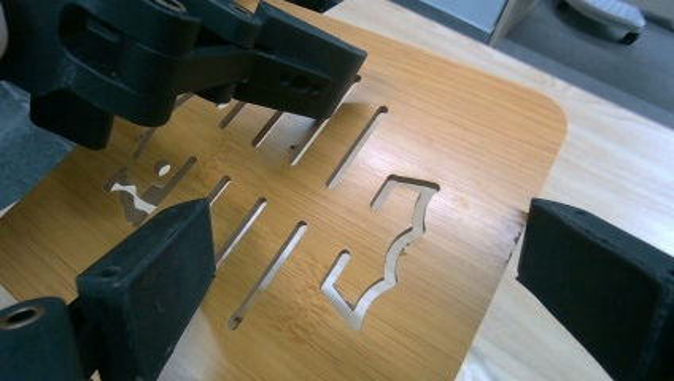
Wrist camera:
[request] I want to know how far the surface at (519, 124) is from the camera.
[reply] About 97 mm from the camera.
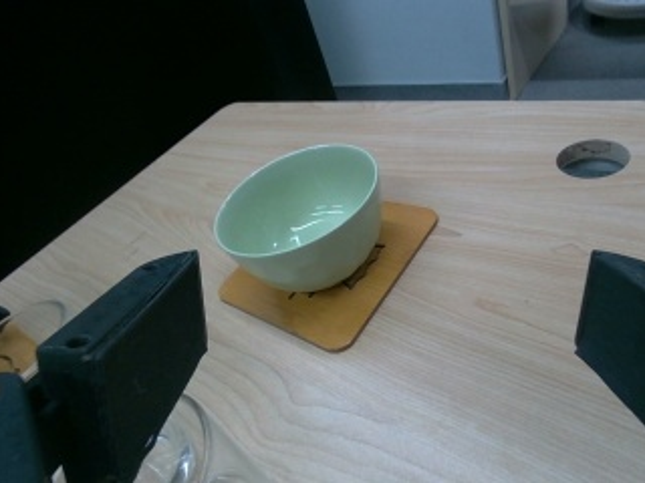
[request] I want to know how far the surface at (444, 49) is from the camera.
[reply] About 1532 mm from the camera.
